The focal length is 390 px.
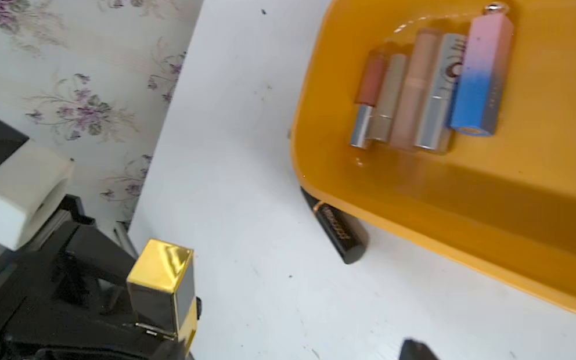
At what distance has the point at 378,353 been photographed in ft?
0.934

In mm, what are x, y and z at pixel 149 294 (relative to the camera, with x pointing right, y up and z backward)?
(-62, -47, -181)

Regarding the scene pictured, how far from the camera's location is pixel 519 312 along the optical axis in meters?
0.222

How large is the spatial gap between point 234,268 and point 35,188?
29.6 cm

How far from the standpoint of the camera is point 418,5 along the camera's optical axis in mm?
283

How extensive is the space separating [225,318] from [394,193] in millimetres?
239

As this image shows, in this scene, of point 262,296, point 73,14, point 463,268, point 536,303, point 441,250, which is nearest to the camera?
point 441,250

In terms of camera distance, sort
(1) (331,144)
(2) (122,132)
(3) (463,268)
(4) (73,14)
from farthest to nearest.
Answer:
(2) (122,132), (4) (73,14), (1) (331,144), (3) (463,268)

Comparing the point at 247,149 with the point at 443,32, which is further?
the point at 247,149

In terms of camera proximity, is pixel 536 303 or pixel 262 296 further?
pixel 262 296

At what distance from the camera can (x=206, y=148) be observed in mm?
547

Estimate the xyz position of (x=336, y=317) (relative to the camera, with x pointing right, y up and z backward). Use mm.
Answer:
(38, -99, -318)

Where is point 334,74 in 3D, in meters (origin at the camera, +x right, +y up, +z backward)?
(0.038, 0.081, -0.310)

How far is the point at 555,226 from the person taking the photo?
21.2 centimetres

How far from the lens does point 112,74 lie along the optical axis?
0.693 metres

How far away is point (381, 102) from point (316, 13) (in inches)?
6.63

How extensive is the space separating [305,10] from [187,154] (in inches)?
10.82

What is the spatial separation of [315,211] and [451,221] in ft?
0.375

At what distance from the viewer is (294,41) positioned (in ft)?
1.423

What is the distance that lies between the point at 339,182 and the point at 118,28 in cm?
55.9

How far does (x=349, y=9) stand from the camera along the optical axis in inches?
11.54

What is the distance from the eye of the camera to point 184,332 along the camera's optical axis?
20.8 centimetres

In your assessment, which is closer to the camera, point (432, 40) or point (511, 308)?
point (511, 308)
